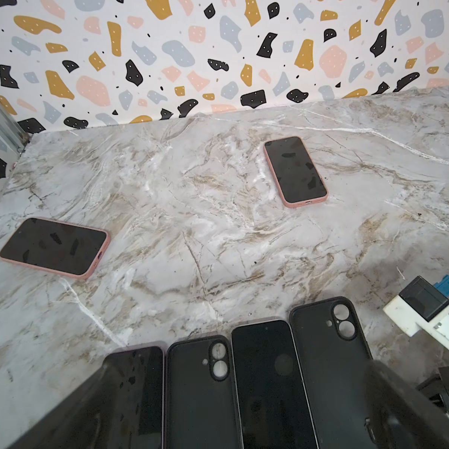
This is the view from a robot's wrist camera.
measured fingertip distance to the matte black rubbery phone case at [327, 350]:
22.7cm
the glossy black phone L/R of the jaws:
right
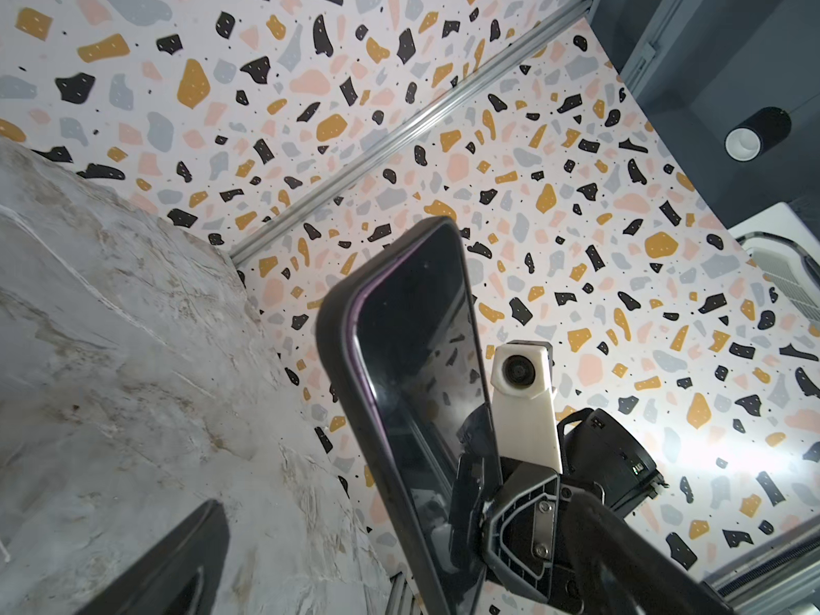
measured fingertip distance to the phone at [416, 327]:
5.1cm
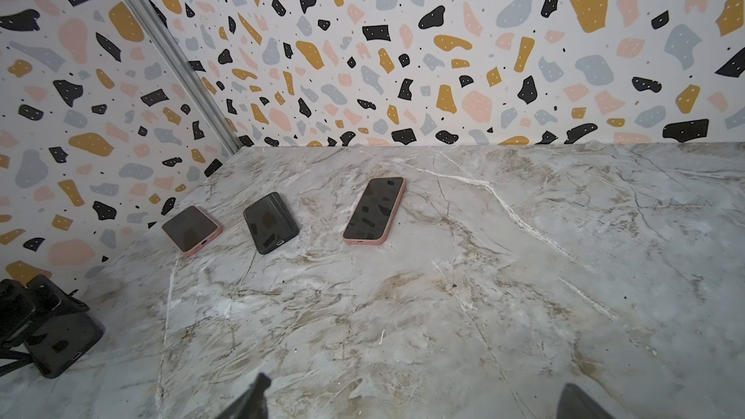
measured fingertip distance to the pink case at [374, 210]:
42.1cm
